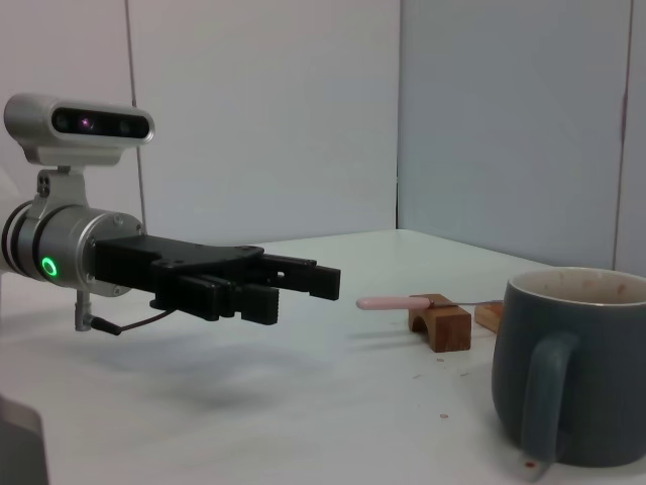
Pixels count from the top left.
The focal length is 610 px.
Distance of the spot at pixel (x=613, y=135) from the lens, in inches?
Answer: Estimated at 26.1 in.
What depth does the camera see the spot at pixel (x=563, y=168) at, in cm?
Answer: The depth is 72.5 cm.
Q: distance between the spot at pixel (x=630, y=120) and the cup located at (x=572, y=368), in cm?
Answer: It comes to 43.8 cm.
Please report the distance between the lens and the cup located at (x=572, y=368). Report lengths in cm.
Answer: That's 30.2 cm.
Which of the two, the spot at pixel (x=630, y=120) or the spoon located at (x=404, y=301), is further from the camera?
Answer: It's the spot at pixel (x=630, y=120).
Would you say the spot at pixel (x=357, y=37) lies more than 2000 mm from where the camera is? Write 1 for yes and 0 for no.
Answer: 0
